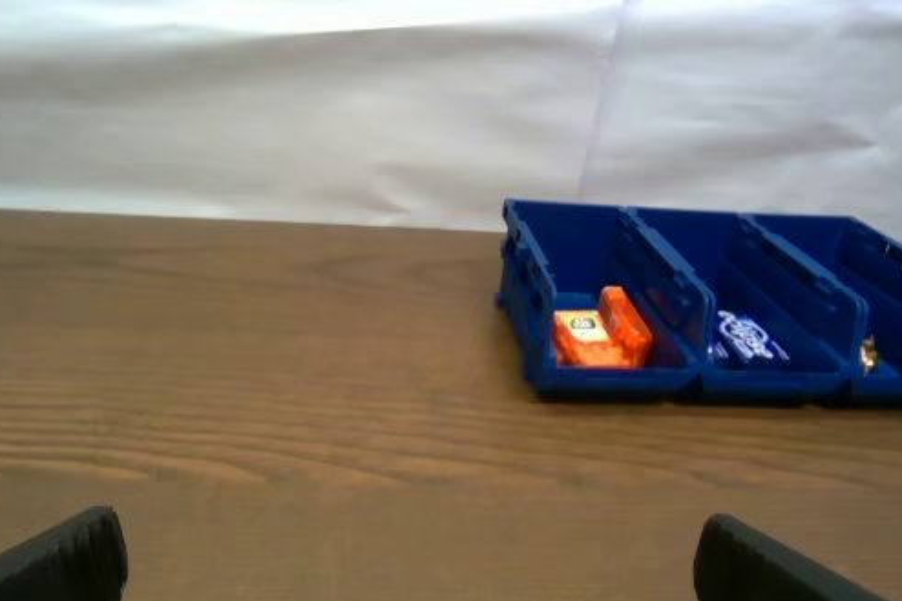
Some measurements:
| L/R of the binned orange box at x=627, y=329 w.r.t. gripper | Right |
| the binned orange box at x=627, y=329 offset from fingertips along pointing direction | 29.3 cm |
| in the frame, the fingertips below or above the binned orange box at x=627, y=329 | Below |
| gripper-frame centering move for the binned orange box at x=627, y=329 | 13.5 cm to the right, then 10.3 cm down |
